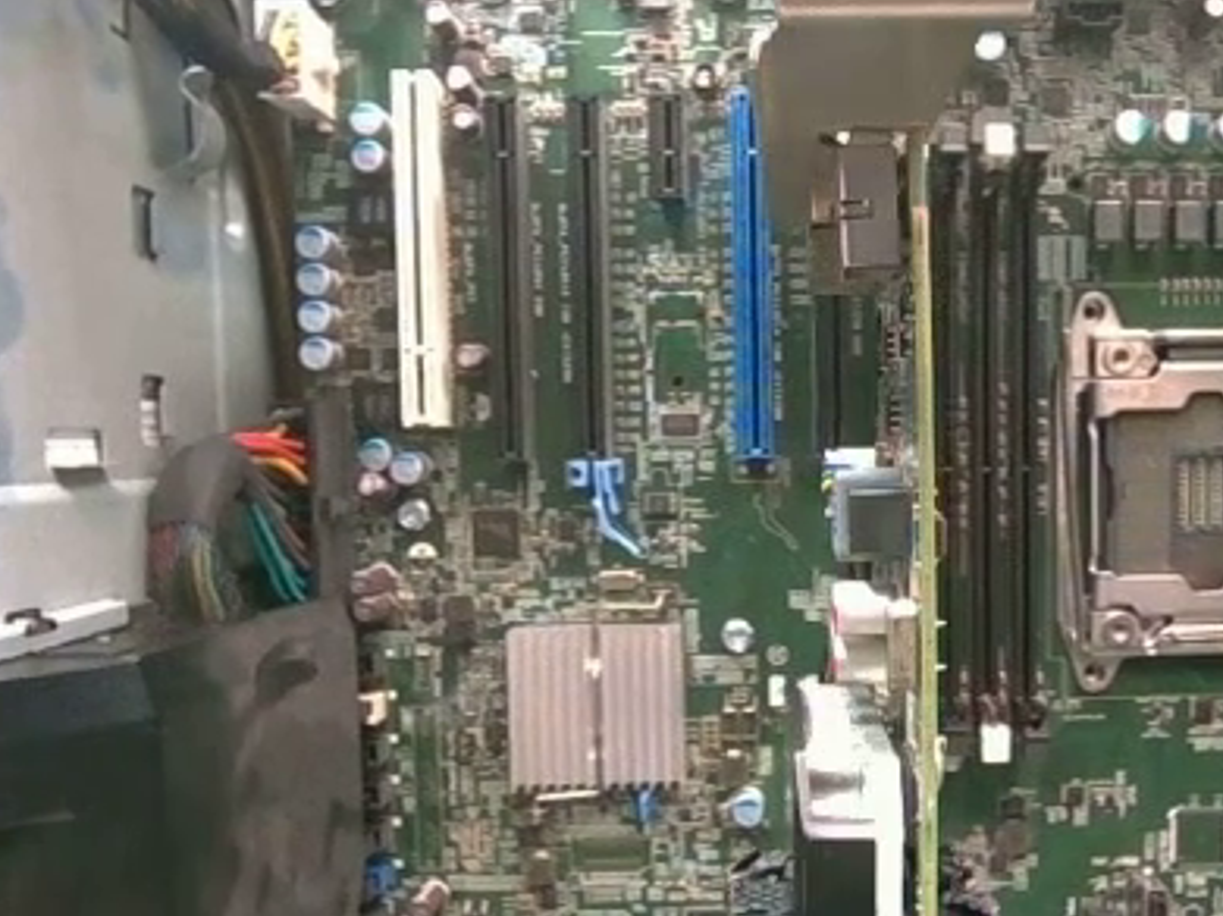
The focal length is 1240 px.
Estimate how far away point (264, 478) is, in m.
0.276
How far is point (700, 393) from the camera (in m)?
0.316
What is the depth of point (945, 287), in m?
0.313
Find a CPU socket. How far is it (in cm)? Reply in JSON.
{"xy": [1199, 434], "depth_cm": 31.8}
